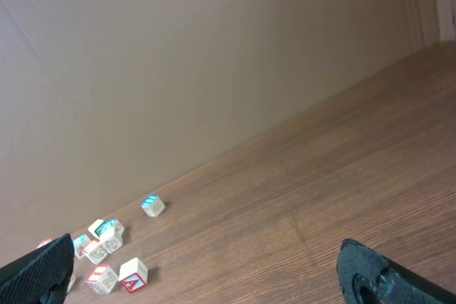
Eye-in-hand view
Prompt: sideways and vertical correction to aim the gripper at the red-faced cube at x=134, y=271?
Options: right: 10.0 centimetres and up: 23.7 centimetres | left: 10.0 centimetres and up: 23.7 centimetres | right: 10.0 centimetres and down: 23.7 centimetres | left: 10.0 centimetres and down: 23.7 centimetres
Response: left: 10.0 centimetres and down: 23.7 centimetres

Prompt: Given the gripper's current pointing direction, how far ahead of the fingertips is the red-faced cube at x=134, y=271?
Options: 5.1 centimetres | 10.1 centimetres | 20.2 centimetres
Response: 20.2 centimetres

